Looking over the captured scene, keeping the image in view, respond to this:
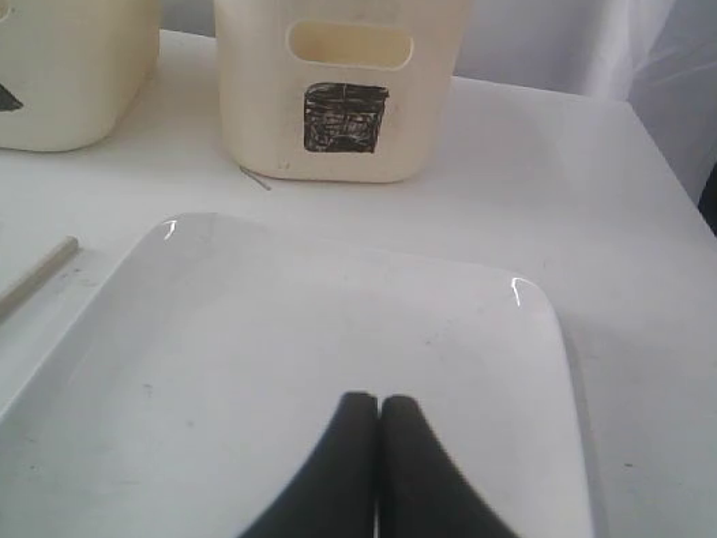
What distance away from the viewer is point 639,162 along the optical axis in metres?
0.600

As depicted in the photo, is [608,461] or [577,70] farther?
[577,70]

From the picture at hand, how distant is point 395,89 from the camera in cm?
45.1

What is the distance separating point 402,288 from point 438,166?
0.188m

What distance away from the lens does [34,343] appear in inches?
13.50

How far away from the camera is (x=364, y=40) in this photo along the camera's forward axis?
481 mm

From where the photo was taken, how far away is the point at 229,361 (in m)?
0.343

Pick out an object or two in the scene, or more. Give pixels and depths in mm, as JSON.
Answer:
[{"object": "triangle bin", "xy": [41, 57], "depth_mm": 434}, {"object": "square bin", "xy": [342, 76], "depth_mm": 437}, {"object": "plate", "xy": [288, 372], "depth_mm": 340}]

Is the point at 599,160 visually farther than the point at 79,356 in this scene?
Yes

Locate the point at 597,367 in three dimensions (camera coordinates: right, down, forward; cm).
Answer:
(13.2, 5.4, 36.9)

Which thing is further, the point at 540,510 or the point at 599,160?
the point at 599,160

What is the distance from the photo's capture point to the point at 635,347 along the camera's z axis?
1.269 ft

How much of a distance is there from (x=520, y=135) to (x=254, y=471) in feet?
1.445

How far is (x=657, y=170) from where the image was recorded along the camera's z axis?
590 mm

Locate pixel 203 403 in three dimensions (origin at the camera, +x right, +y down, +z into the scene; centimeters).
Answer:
(-7.2, 6.3, 31.9)

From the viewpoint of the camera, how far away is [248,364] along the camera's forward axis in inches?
13.47

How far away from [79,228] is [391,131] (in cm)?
21.6

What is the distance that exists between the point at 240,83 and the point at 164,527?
28.8 cm
